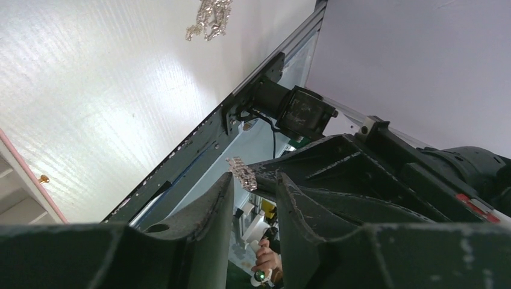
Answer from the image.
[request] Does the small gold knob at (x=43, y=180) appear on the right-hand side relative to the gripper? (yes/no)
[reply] No
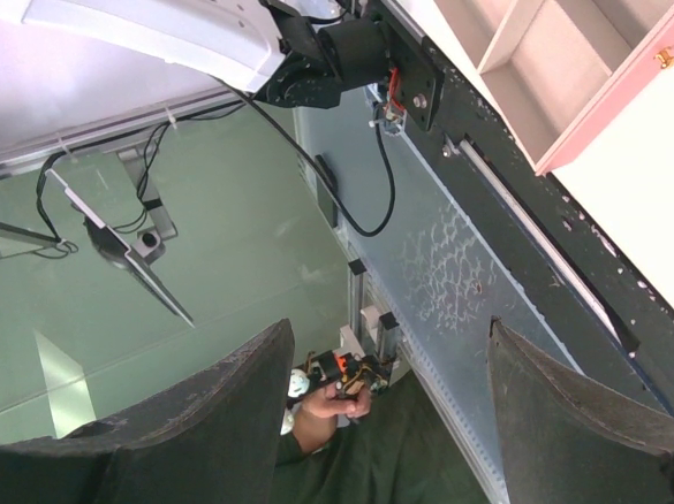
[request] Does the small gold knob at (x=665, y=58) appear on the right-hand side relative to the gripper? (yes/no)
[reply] Yes
